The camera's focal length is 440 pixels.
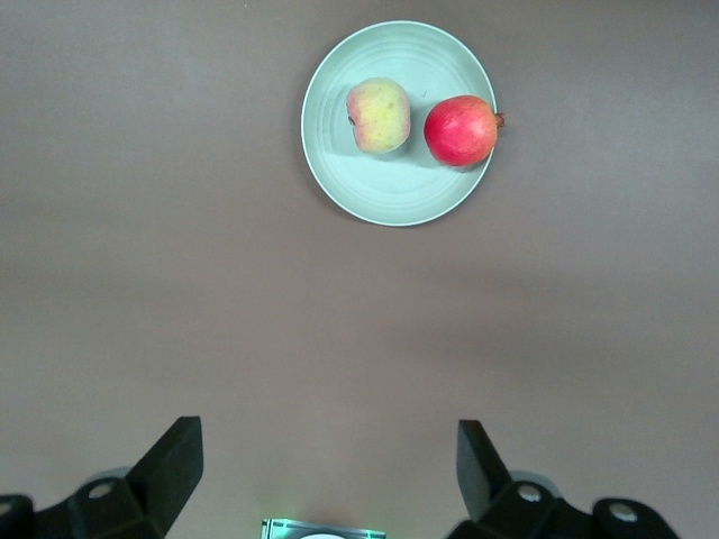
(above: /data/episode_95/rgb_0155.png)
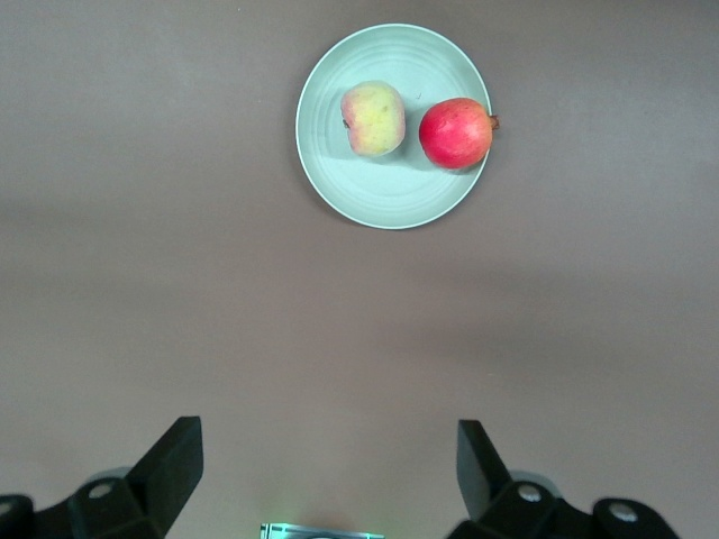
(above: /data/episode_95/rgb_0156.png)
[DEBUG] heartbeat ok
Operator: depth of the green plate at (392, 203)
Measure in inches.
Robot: about 21.1 inches
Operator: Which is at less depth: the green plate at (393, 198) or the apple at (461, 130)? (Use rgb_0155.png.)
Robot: the apple
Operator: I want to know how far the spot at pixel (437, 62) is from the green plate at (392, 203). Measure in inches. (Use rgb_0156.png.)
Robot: about 6.6 inches
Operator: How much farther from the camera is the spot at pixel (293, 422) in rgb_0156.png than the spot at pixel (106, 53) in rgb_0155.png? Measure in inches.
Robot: 4.8 inches
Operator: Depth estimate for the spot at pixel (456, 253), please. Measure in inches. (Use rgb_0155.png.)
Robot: about 22.1 inches
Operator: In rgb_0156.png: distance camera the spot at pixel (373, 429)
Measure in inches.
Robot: about 24.6 inches
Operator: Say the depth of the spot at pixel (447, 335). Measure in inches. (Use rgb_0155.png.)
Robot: about 23.2 inches
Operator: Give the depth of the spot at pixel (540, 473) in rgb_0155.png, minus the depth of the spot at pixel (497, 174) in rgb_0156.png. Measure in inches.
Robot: 4.5 inches
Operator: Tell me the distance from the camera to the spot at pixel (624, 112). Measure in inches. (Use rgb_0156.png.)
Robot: about 20.4 inches
